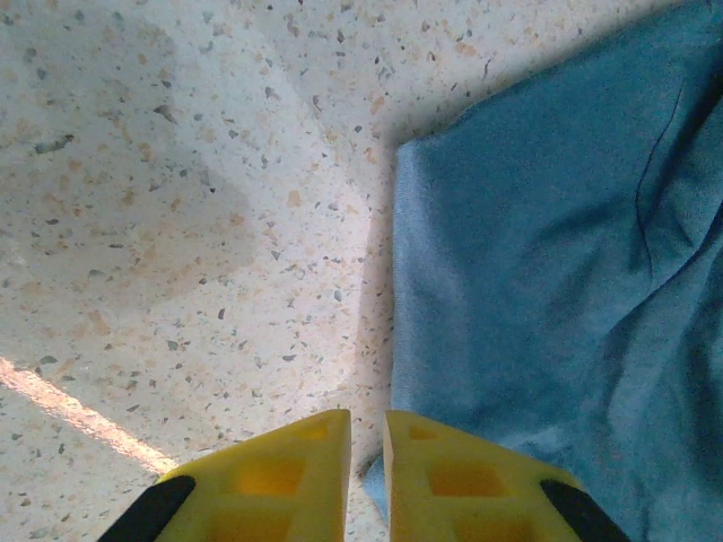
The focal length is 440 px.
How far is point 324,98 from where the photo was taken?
119 millimetres

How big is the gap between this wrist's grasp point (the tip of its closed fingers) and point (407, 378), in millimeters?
69

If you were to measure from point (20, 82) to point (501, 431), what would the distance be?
0.642 feet

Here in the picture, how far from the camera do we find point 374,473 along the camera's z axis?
0.18 m

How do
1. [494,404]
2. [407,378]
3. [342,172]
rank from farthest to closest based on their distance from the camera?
1. [494,404]
2. [407,378]
3. [342,172]

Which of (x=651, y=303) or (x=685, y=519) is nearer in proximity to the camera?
(x=651, y=303)

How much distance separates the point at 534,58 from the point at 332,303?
10.6 cm

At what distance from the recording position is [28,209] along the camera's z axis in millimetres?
97

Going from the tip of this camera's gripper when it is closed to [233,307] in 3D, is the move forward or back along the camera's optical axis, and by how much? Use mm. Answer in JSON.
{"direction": "forward", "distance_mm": 36}

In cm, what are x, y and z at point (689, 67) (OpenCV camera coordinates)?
(12.8, -8.0, 17.0)

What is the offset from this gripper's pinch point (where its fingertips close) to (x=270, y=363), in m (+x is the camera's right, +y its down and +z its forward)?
(-0.031, -0.004, 0.049)

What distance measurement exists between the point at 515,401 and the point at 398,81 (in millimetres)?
140

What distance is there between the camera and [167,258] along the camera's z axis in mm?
115

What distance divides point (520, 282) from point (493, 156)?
54mm

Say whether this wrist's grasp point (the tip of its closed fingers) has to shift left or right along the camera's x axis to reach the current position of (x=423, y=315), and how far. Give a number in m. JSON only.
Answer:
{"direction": "right", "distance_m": 0.020}

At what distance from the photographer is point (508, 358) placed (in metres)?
0.18

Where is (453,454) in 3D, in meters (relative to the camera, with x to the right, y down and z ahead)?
(0.015, 0.030, 0.070)

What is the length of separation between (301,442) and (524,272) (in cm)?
12.5

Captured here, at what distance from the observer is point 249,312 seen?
0.13 m

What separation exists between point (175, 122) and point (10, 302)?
5.7 cm

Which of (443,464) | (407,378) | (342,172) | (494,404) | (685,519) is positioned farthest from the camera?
(685,519)

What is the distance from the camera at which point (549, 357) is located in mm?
191

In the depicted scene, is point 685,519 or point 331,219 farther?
point 685,519

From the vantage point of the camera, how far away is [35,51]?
88 millimetres

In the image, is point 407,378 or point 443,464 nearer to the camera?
point 443,464

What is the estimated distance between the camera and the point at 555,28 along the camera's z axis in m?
0.14

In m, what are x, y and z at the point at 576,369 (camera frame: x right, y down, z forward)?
(0.099, 0.046, 0.200)
